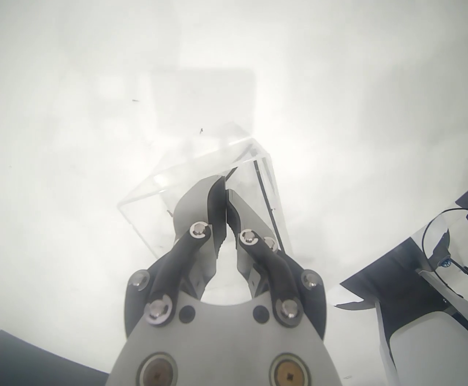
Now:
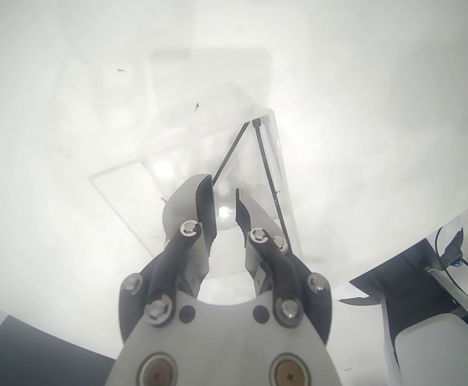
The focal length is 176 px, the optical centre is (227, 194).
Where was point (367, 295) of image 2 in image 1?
[361, 299]
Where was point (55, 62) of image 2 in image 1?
[72, 91]
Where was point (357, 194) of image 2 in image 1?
[341, 203]
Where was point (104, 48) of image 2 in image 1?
[119, 82]
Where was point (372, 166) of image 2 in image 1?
[353, 179]
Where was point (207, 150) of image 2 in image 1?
[210, 168]
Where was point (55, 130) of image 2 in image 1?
[69, 151]
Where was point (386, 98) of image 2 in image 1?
[361, 123]
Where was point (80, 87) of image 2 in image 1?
[96, 114]
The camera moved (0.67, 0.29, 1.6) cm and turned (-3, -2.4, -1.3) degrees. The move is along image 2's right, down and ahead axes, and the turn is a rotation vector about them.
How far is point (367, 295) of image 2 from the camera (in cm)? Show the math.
Same point in image 1: (361, 299)
Lens distortion: too large to triangulate
Depth by eye ≈ 74.0 cm
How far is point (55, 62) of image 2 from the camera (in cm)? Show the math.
Same point in image 1: (72, 91)
Lens distortion: too large to triangulate
Depth by eye ≈ 9.7 cm
